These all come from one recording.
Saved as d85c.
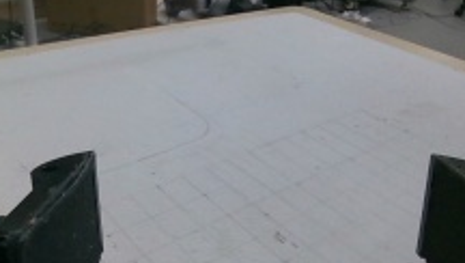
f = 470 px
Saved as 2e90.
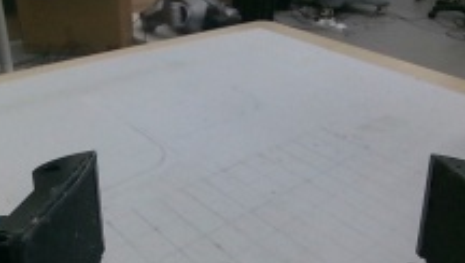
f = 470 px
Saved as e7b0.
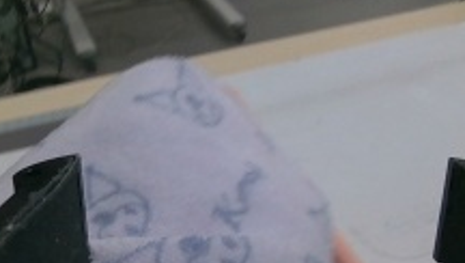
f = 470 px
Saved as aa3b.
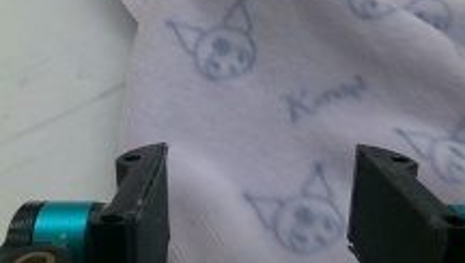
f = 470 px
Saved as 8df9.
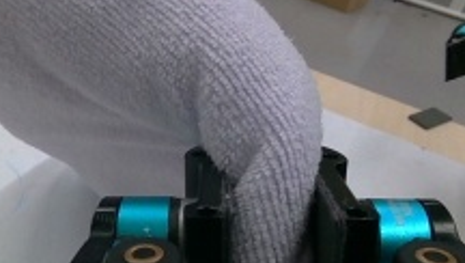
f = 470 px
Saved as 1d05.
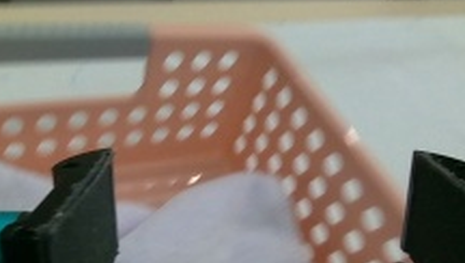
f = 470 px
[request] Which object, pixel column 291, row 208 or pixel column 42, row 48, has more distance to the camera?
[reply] pixel column 291, row 208
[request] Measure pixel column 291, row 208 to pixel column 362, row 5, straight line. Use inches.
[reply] about 16.0 inches
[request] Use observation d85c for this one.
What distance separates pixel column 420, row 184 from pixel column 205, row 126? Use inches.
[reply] about 6.5 inches
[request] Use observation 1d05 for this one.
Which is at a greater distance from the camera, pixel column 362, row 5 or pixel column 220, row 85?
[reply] pixel column 362, row 5
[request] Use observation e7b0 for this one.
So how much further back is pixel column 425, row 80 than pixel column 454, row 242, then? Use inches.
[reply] about 13.4 inches
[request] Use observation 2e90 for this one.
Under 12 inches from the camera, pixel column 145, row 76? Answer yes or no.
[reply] no
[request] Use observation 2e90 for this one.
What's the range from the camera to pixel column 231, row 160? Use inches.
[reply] about 14.2 inches
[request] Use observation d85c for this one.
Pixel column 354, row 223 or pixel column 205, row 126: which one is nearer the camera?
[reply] pixel column 354, row 223
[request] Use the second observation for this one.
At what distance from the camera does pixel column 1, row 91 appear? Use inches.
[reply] about 17.7 inches
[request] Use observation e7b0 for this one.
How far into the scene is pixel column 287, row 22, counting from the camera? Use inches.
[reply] about 77.5 inches
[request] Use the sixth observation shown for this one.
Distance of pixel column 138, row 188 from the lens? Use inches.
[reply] about 10.2 inches
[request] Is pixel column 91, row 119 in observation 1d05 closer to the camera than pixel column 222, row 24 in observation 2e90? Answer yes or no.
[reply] yes
